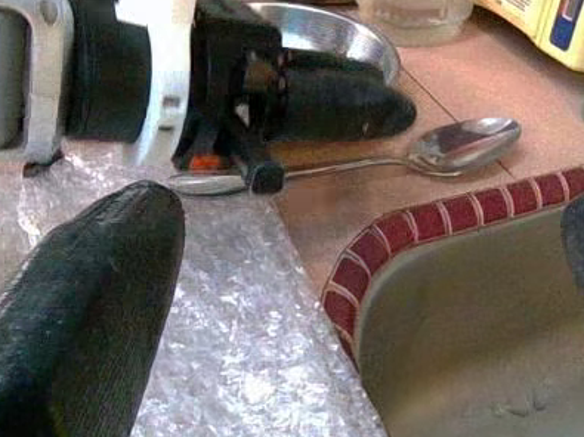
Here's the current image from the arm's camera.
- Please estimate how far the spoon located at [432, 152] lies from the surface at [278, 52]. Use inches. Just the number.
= 5.0
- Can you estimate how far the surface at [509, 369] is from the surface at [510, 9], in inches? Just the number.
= 9.8
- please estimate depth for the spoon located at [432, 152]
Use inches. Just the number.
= 12.4
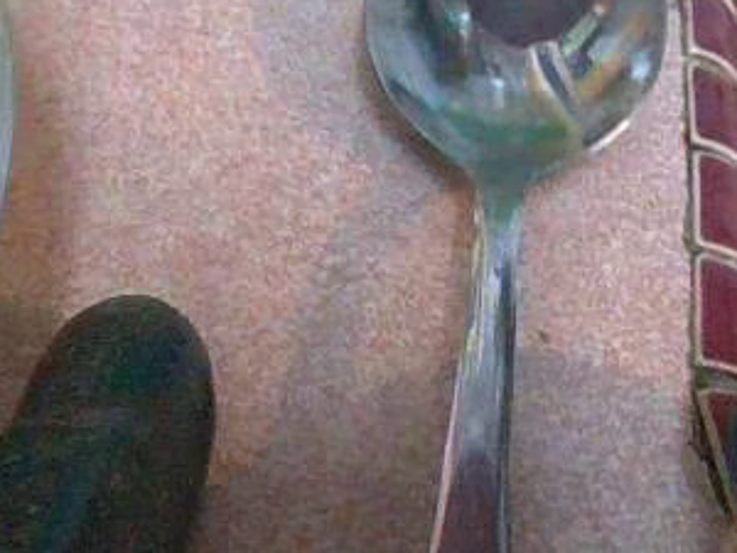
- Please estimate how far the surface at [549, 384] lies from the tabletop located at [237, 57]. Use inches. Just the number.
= 2.6
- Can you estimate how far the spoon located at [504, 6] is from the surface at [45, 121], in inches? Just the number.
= 2.5
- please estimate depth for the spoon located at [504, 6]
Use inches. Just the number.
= 4.9
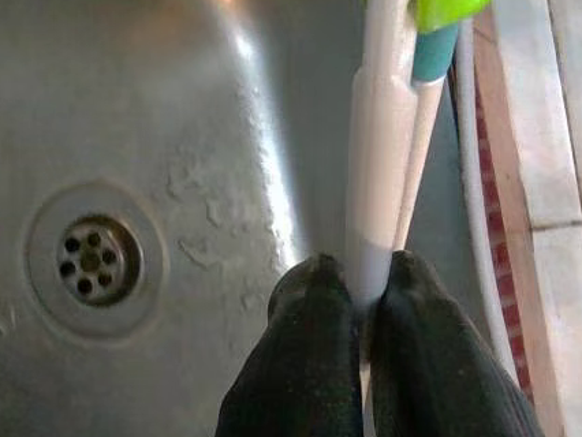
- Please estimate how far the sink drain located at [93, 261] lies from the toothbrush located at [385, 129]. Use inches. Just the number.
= 10.2
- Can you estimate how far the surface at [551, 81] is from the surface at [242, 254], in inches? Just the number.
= 9.5
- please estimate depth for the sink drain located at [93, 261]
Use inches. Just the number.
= 11.9
